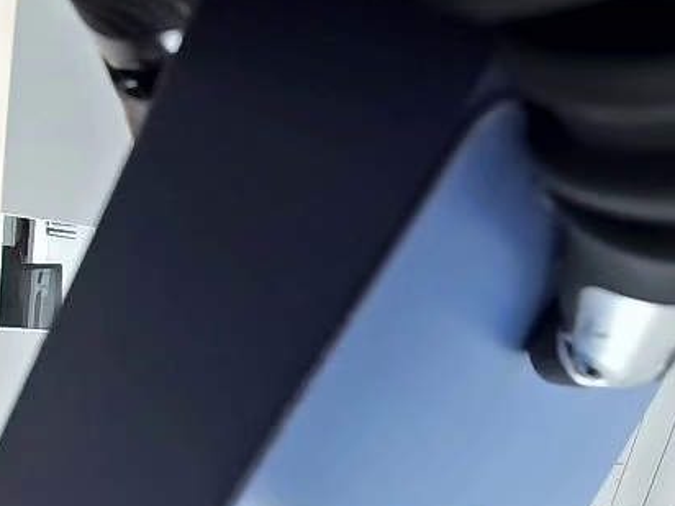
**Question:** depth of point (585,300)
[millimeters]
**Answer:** 61 mm.

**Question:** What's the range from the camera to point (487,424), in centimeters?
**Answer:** 8.8 cm.

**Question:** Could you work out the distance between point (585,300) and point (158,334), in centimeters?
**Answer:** 5.4 cm.

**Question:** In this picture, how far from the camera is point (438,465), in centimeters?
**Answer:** 8.5 cm.

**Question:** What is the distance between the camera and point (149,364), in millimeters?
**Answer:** 62 mm.

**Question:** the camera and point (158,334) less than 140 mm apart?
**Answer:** Yes.

